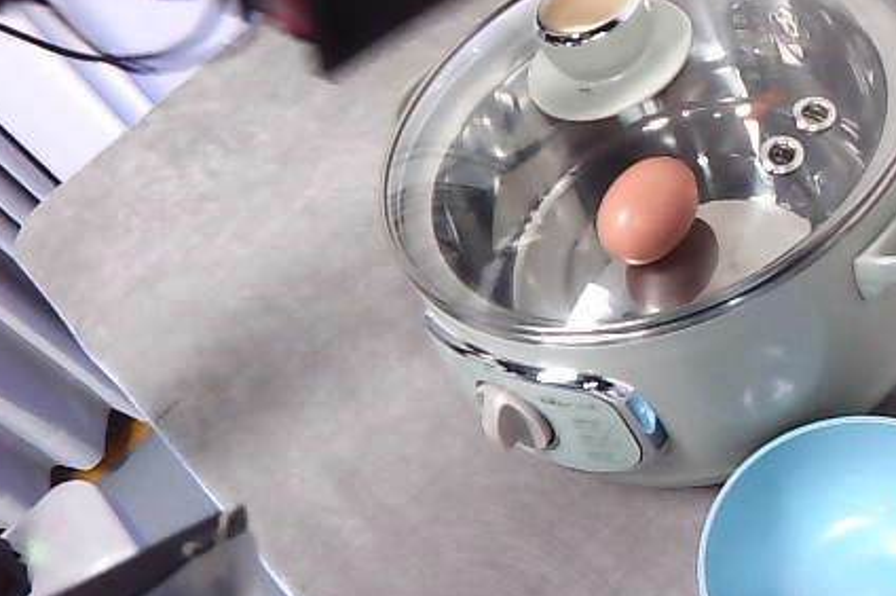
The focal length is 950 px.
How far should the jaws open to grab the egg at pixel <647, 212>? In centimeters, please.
About 4.5cm.
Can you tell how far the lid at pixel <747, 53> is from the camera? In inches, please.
About 17.9in.
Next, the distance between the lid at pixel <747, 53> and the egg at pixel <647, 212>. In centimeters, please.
About 9.0cm.
